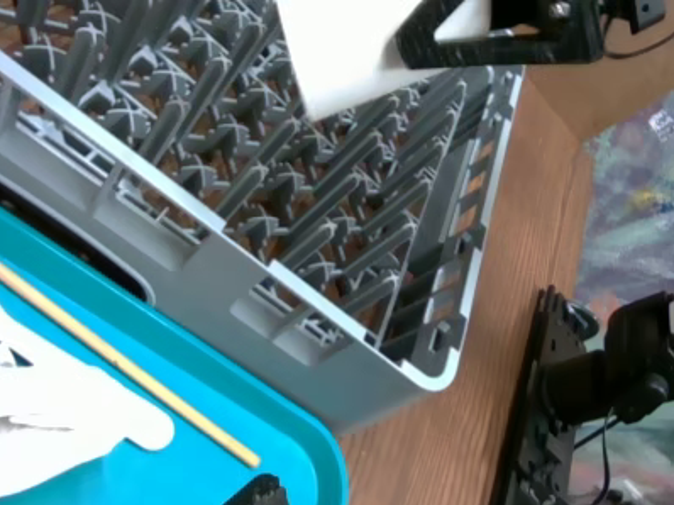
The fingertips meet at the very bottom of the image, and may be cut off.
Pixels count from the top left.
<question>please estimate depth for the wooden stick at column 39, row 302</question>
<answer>0.291 meters</answer>
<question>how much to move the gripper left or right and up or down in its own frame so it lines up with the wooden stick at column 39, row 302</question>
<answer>left by 0.193 meters, down by 0.054 meters</answer>
